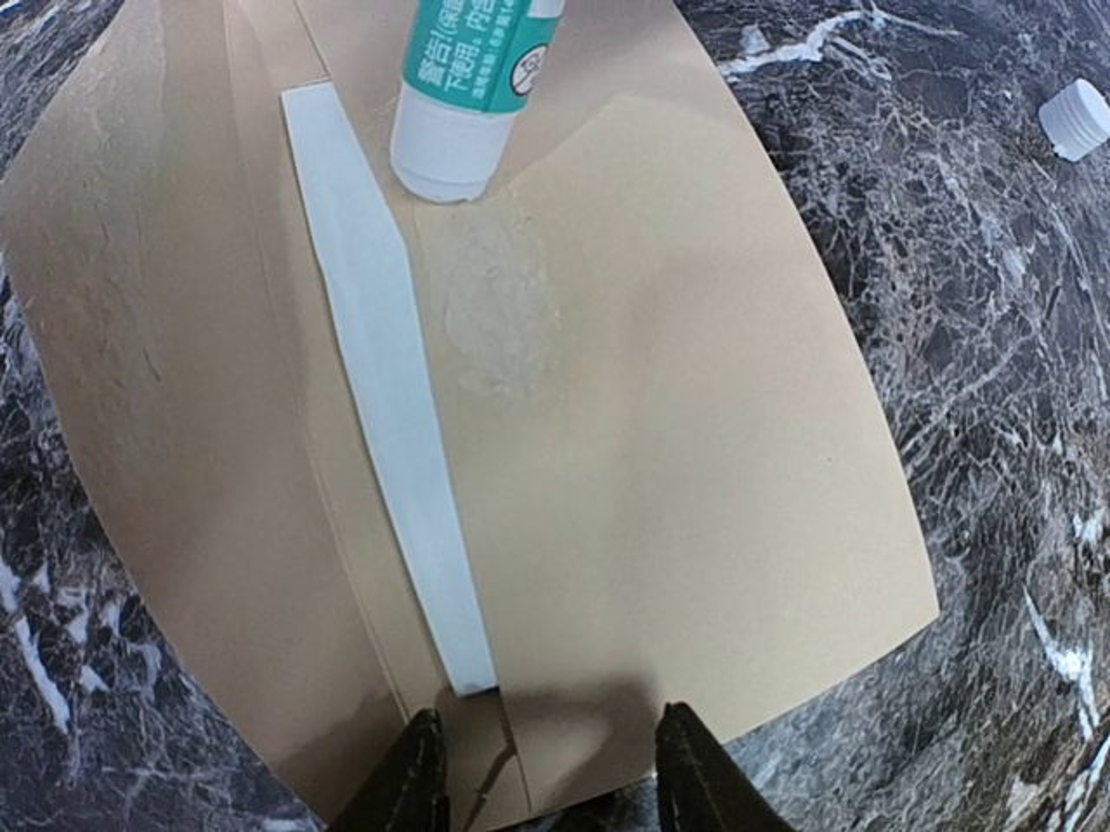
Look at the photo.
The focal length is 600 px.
- Horizontally in the camera view, the space between the envelope and the white strip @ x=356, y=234 lies on which side of the envelope, left or right?
- left
- If the arms must not cross, with one working from the image's left and the other from its right, which object goes to the right arm, the white strip or the envelope?
- the envelope
- If fog creeps into the image from the bottom edge, which of the white strip or the envelope is swallowed first?
- the envelope
